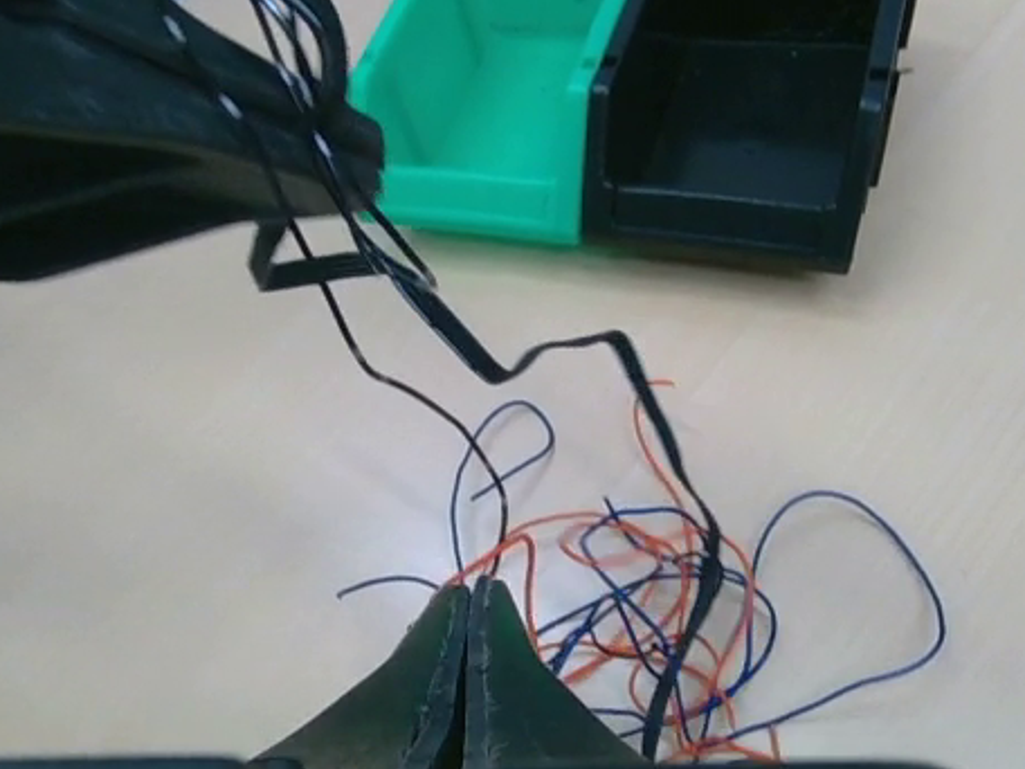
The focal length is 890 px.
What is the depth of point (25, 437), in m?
0.47
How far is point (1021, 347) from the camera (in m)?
0.36
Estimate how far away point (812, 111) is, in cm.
44.6
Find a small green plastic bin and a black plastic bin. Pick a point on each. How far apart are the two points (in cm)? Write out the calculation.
Small green plastic bin: pixel (473, 75), depth ≈ 51.2 cm
Black plastic bin: pixel (742, 93), depth ≈ 46.2 cm
Gap across the image ≈ 14.7 cm
Depth gap = 51.2 − 46.2 = 5.0 cm
Straight-line distance = √(gap across the image² + depth gap²) = √(14.7² + 5.0²) = 15.5 cm
